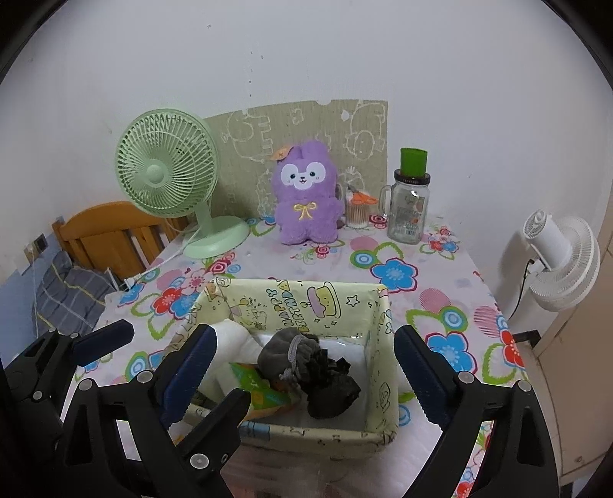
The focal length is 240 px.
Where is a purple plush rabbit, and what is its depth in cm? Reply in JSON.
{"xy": [307, 211], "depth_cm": 44.6}
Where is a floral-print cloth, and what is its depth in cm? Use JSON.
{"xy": [439, 293], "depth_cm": 33.1}
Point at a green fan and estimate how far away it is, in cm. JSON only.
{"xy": [167, 163], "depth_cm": 31.7}
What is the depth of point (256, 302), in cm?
25.8
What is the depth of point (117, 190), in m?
0.580
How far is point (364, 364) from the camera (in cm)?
24.6
